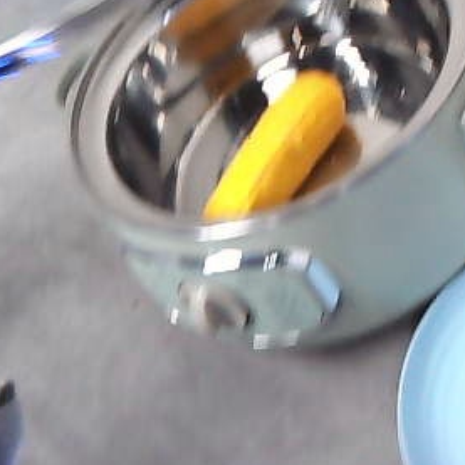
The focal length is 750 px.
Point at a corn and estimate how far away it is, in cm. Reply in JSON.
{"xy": [272, 161], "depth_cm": 44.3}
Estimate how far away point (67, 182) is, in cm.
62.9
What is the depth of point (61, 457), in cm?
48.1
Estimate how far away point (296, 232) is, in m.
0.354
